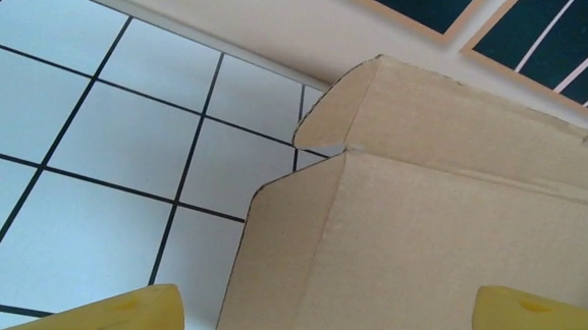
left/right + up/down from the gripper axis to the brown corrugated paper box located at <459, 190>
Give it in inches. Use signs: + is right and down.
3.1, 2.0
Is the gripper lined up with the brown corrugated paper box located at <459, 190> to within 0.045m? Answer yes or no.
No
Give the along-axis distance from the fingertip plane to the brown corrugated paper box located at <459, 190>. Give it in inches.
5.3
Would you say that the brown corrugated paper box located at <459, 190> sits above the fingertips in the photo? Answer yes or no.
Yes
